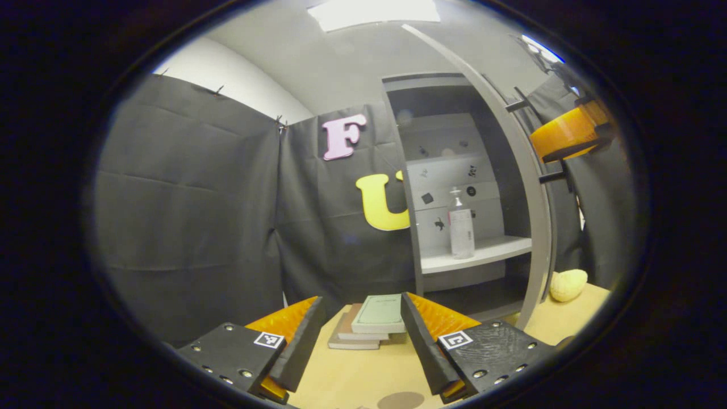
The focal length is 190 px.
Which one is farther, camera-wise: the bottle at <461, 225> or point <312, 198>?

point <312, 198>

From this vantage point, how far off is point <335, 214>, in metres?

0.459

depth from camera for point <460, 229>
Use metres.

0.243

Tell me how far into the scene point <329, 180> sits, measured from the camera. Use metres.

0.482

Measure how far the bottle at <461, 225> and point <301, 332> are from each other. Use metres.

0.254

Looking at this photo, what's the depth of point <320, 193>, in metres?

0.480

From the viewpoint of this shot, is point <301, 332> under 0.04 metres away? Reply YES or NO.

NO.

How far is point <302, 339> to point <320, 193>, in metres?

0.438

